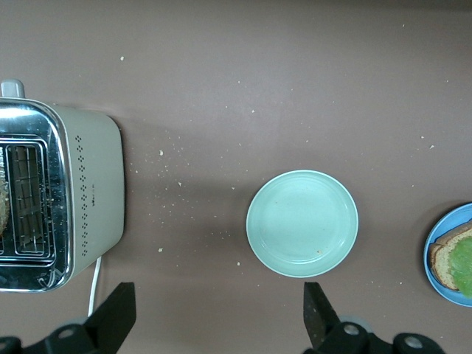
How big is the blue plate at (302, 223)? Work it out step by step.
Physical span ≈ 19.8 cm
Opposite edges: (246, 223), (358, 223)
Span in the image = 358 − 246 = 112 px
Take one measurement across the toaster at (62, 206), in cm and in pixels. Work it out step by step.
Physical span ≈ 23.3 cm
Opposite edges: (62, 107), (62, 285)
Span in the image = 285 − 107 = 178 px
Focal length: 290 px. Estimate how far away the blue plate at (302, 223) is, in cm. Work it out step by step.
Depth = focal length × physical span ÷ span in the image = 290 × 19.8 ÷ 112 = 51.3 cm
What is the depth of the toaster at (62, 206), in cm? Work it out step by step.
Depth = focal length × physical span ÷ span in the image = 290 × 23.3 ÷ 178 = 38.0 cm
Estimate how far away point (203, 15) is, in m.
0.480
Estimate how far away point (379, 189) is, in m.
0.515
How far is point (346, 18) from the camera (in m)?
0.474
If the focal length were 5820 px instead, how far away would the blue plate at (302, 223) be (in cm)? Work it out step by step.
Depth = focal length × physical span ÷ span in the image = 5820 × 19.8 ÷ 112 = 1028.9 cm
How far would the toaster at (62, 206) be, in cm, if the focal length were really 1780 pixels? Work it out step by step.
Depth = focal length × physical span ÷ span in the image = 1780 × 23.3 ÷ 178 = 233.0 cm
